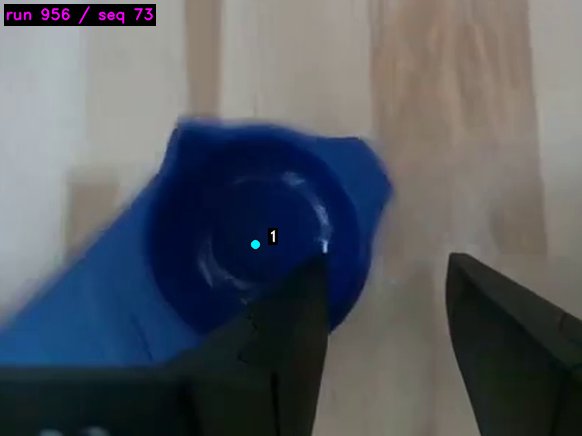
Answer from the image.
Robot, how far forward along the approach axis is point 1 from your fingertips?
0.6 cm
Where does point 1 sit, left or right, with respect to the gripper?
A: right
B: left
B: left
